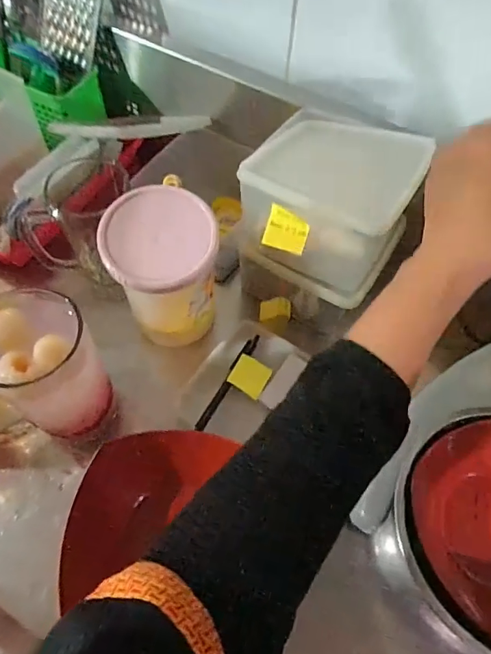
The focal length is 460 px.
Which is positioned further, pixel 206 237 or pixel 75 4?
pixel 75 4

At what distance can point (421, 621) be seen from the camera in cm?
39.6

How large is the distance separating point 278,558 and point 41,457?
1.096 feet

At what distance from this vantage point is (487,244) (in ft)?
0.807

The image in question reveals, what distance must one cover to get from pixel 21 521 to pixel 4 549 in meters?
0.025

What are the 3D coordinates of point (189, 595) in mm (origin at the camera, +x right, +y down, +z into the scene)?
(-25, 121, 208)

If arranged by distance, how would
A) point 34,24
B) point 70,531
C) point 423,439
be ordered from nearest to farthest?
point 70,531 < point 423,439 < point 34,24

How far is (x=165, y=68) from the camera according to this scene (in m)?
0.589

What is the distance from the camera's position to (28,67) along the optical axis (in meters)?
0.592

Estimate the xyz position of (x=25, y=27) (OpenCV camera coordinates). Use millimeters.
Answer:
(-279, -379, 585)

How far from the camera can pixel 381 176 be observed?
1.464ft

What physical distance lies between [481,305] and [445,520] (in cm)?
27.3

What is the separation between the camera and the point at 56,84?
59.2 cm

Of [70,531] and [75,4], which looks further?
[75,4]

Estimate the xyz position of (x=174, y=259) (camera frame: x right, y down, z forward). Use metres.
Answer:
(-0.061, -0.059, 0.398)

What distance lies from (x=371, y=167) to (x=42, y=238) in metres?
0.398

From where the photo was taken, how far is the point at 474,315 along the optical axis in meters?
0.577

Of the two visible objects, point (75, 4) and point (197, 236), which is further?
point (75, 4)

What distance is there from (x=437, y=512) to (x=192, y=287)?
31.1 centimetres

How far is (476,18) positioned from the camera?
413 mm

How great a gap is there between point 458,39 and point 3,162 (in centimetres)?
51.8

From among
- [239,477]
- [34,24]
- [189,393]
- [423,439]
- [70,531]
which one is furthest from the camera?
[34,24]

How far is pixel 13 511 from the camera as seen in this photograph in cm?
43.2
